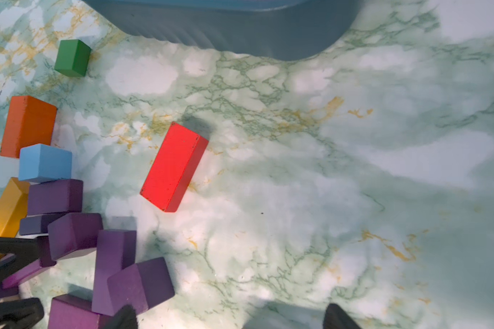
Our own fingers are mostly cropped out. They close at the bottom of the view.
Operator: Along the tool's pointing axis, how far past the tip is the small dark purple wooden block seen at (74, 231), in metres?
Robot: 0.091 metres
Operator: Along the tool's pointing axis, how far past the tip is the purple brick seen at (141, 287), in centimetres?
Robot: 5.1 centimetres
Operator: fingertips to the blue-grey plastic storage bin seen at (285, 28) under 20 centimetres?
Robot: Yep
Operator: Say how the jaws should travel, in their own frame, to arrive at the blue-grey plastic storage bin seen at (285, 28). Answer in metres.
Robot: Right: 0.032 metres / up: 0.098 metres / forward: 0.087 metres
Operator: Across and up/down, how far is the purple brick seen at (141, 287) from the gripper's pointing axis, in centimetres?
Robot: Left: 5.5 centimetres / down: 4.4 centimetres
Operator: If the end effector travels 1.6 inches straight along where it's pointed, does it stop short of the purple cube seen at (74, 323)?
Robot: Yep
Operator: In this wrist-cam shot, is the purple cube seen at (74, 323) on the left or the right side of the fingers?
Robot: Left
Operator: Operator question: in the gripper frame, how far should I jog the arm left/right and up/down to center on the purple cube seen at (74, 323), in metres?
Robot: Left: 0.123 metres / down: 0.098 metres
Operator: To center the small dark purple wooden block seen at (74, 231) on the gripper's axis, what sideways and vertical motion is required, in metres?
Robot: Left: 0.120 metres / down: 0.031 metres
